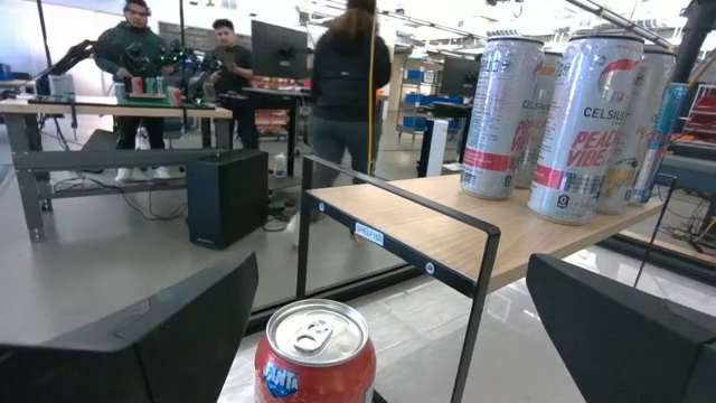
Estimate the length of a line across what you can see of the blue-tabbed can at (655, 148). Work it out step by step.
Actual size ≈ 13.8 cm
Endpoints: (636, 204), (679, 83)
Size in pixels = sqrt((679 - 636)^2 + (204 - 83)^2) = 128 px
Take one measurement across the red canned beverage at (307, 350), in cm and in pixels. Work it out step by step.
Actual size ≈ 6.0 cm
Endpoints: (257, 350), (374, 350)
Size in pixels = 374 - 257 = 117 px
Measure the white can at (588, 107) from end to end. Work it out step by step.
Actual size ≈ 15.6 cm
Endpoints: (558, 221), (607, 36)
Size in pixels = sqrt((607 - 558)^2 + (221 - 36)^2) = 191 px
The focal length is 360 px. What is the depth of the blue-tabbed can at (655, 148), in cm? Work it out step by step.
Depth = focal length * actual size / size in pixels = 360 * 13.8 / 128 = 38.8 cm
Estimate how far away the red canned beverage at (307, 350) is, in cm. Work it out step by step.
Depth = focal length * actual size / size in pixels = 360 * 6.0 / 117 = 18.5 cm
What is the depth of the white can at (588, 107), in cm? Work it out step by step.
Depth = focal length * actual size / size in pixels = 360 * 15.6 / 191 = 29.4 cm
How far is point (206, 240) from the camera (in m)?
2.37
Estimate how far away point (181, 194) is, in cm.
315.9
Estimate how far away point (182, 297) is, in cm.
7.3
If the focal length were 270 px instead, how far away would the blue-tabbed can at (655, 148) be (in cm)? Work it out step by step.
Depth = focal length * actual size / size in pixels = 270 * 13.8 / 128 = 29.1 cm
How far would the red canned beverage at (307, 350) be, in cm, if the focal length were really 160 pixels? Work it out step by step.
Depth = focal length * actual size / size in pixels = 160 * 6.0 / 117 = 8.2 cm
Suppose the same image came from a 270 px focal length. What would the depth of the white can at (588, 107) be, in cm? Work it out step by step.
Depth = focal length * actual size / size in pixels = 270 * 15.6 / 191 = 22.1 cm
